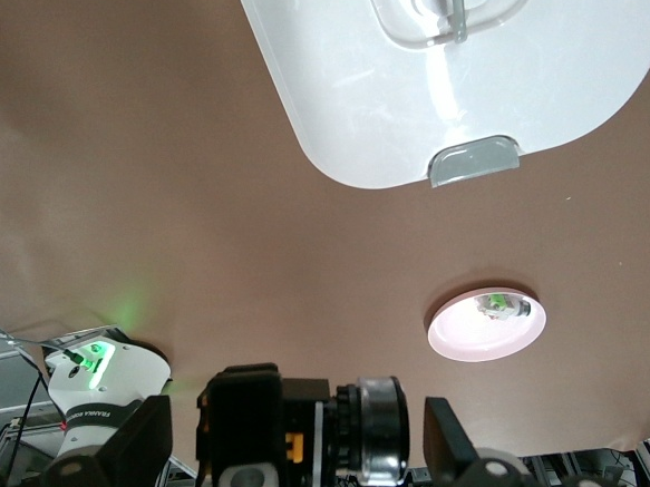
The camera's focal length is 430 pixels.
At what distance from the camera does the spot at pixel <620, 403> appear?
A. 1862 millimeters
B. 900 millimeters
B
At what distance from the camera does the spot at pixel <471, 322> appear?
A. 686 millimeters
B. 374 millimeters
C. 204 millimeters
A
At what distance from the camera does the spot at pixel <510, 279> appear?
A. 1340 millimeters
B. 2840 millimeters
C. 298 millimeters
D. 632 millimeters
D
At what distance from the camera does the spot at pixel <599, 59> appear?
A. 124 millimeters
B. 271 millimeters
B
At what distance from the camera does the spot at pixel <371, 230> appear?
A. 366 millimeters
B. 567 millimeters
B
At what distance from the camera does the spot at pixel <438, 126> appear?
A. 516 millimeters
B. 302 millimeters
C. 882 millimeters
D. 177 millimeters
B
